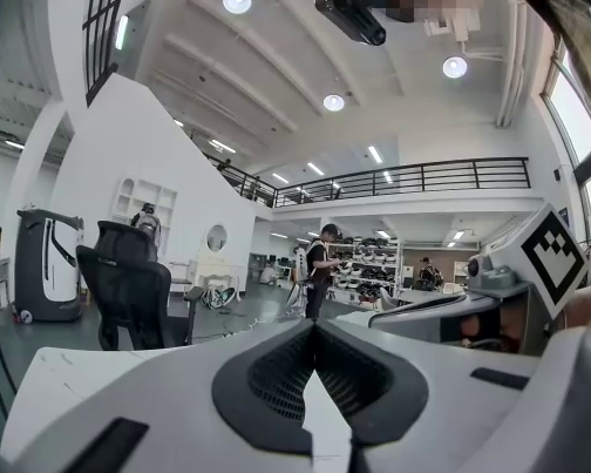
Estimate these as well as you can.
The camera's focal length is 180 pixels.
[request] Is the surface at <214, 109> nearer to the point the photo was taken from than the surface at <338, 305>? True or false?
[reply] false
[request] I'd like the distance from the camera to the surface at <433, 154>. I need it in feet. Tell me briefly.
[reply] Maybe 11.0ft.
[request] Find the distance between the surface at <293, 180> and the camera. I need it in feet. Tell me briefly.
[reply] Somewhere near 25.7ft.
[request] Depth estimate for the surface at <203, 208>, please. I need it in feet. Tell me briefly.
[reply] Looks like 10.7ft.
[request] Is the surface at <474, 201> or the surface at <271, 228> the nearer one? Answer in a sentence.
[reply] The surface at <474, 201> is closest.
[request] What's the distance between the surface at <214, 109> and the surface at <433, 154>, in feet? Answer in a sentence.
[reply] My estimate is 23.1ft.
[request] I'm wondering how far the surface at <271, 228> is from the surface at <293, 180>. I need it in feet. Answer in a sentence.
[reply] They're about 9.2ft apart.
